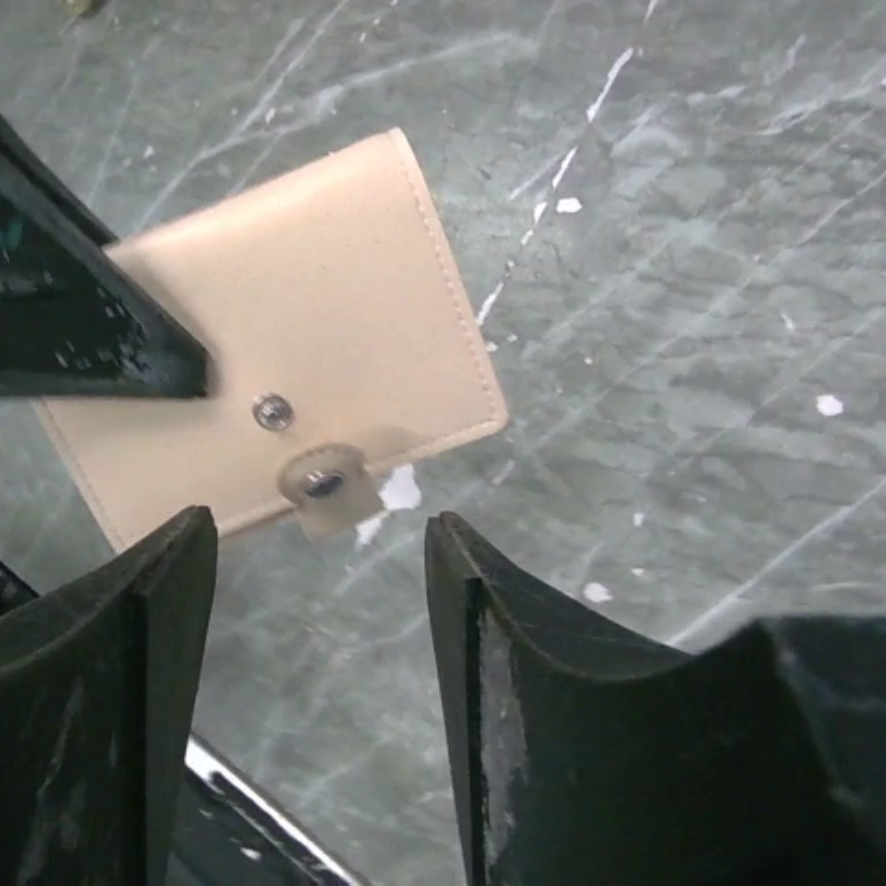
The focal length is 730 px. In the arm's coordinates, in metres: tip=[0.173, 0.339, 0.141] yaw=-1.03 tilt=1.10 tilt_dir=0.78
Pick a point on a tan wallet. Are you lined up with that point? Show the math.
Tan wallet: pixel (316, 281)
Where the gripper would land if it went straight down: (384, 525)
Offset right in the image ≈ -0.005 m
Offset up in the image ≈ 0.053 m
Image right, in the arm's axes = (cos(yaw), sin(yaw)) = (cos(-1.03), sin(-1.03)) = (0.515, -0.857)
Image up, in the arm's axes = (-sin(yaw), cos(yaw)) = (0.857, 0.515)
Move = offset right * image right + offset up * image up = -0.005 * (0.515, -0.857) + 0.053 * (0.857, 0.515) = (0.043, 0.032) m
Target = tip + move = (0.173, 0.339) + (0.043, 0.032) = (0.216, 0.371) m
Distance to move = sqrt(0.043^2 + 0.032^2) = 0.054 m
Lined up (within 0.02 m)? 0.054 >= 0.02, so no
